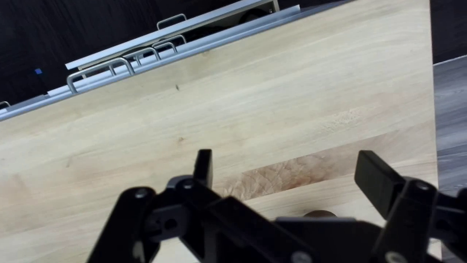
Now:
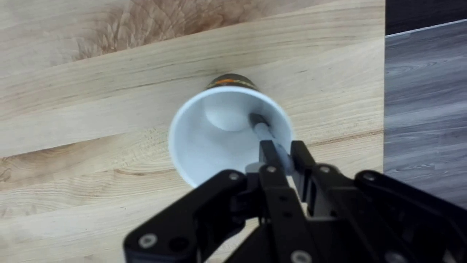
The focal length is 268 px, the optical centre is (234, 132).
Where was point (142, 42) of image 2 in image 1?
[249, 197]
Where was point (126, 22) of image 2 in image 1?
[238, 187]
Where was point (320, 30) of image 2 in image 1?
hidden
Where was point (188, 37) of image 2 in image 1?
[284, 192]
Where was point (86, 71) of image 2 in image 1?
hidden
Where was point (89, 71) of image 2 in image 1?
hidden
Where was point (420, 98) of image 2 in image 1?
[450, 124]
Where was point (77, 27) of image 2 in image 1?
hidden
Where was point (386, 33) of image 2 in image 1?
hidden
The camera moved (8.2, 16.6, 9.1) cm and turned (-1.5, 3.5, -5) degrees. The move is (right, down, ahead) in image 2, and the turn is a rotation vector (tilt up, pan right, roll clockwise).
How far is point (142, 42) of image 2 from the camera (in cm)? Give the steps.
In image 1: (249, 197)
Lens distortion: small
With the camera's turn undone = (249, 197) rotated by (1.5, -3.5, 5) degrees = (227, 190)
Disparity in y = 190 - 42 = 148 px
Pixels from centre = 190 - 132 = 58 px
Depth = (focal length * move down - pixels from centre * move ahead) / disparity = (268 * 16.6 - 58 * 9.1) / 148 = (4448.8 - 527.8) / 148 = 3921 / 148 = 26.5 cm
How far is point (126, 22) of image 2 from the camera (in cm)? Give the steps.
In image 1: (238, 187)
Lens distortion: small
With the camera's turn undone = (238, 187) rotated by (1.5, -3.5, 5) degrees = (217, 179)
Disparity in y = 179 - 22 = 157 px
Pixels from centre = 179 - 132 = 47 px
Depth = (focal length * move down - pixels from centre * move ahead) / disparity = (268 * 16.6 - 47 * 9.1) / 157 = (4448.8 - 427.7) / 157 = 4021.1 / 157 = 25.6 cm
